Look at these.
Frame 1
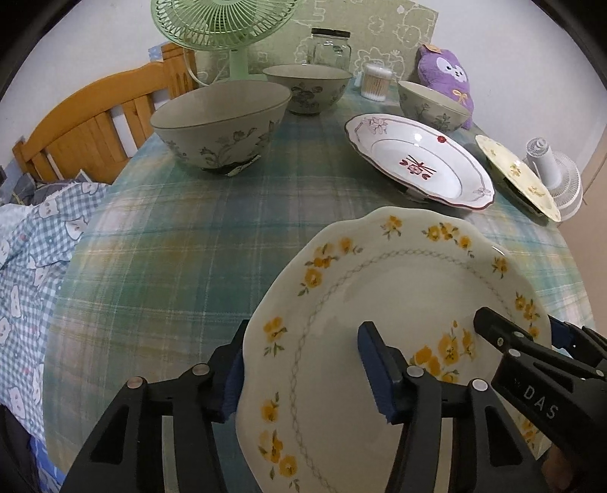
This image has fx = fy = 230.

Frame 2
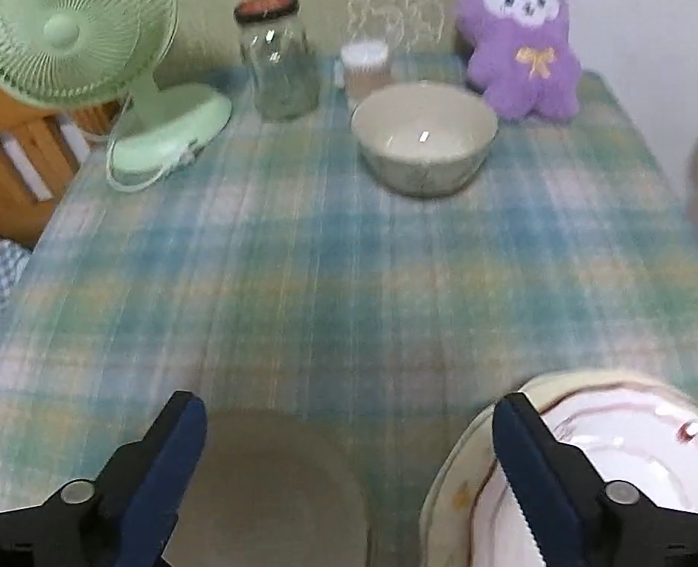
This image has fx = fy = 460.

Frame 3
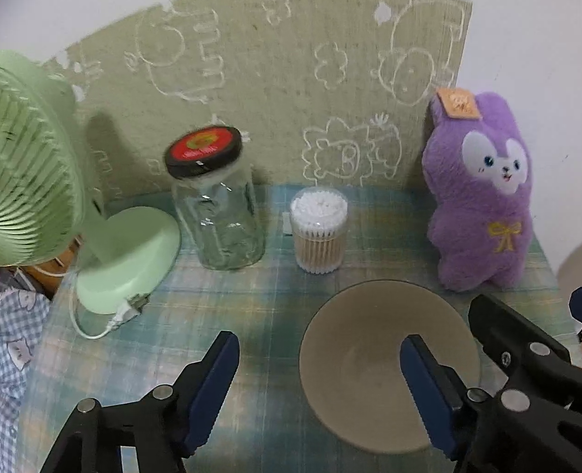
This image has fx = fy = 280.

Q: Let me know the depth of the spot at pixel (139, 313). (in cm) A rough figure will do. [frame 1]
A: 13
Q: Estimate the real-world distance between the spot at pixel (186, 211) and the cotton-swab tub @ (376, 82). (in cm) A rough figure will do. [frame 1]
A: 42
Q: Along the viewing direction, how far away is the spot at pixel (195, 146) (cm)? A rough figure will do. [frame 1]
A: 14
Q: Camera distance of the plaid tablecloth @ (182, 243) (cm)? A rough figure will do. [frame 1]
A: 16
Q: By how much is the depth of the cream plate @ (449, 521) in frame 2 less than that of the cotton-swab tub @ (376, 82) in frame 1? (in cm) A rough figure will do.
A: 12
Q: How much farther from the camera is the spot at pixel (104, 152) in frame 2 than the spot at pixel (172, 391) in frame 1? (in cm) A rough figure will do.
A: 48
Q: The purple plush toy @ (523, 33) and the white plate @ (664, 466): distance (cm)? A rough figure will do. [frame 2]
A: 44
